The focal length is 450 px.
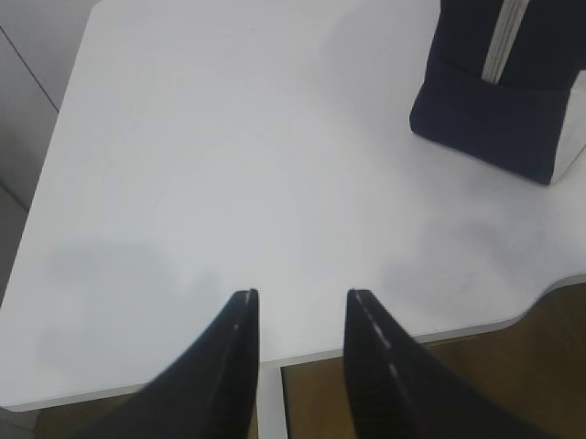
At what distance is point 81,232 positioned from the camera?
1.443 ft

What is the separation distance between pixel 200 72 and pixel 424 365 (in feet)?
1.808

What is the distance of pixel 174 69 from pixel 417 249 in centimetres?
39.5

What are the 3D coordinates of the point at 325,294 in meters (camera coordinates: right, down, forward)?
(0.026, 0.072, 0.364)

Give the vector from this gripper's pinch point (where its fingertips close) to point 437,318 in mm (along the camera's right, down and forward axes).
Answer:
(106, 51, 221)

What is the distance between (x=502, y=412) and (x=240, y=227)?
0.358 meters

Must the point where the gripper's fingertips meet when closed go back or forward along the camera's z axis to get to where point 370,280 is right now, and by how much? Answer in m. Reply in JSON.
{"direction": "forward", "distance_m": 0.246}

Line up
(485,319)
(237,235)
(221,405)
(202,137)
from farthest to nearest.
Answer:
(202,137)
(237,235)
(485,319)
(221,405)

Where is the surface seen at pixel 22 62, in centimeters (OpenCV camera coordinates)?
(-45.9, -24.1, 77.1)

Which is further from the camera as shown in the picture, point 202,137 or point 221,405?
point 202,137

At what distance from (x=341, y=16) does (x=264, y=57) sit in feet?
0.401

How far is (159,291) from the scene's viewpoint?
0.387 metres

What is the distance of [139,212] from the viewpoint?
1.461ft

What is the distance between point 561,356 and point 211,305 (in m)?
0.987

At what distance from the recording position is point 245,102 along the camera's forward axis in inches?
20.69

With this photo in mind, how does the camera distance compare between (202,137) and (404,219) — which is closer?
(404,219)

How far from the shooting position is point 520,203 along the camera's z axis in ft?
1.273

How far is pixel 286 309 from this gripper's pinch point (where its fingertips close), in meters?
0.246

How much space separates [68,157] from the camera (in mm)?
511

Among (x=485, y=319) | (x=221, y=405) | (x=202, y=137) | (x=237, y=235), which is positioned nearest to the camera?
(x=221, y=405)

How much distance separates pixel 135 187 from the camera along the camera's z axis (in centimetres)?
46.7

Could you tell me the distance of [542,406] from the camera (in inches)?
38.81

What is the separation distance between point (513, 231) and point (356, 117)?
19.4cm

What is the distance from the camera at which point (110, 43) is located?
2.135ft

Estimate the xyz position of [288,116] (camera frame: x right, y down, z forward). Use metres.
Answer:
(-0.005, -0.098, 0.500)

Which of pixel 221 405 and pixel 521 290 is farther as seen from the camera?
pixel 521 290

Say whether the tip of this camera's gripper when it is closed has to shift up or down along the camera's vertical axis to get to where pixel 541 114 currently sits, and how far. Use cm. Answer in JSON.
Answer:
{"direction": "up", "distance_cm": 10.6}
